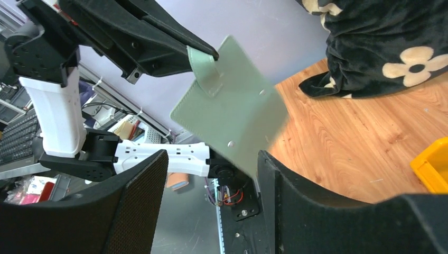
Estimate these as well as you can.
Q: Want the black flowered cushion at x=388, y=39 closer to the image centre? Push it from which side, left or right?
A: right
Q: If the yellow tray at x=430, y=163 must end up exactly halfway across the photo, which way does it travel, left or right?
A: left
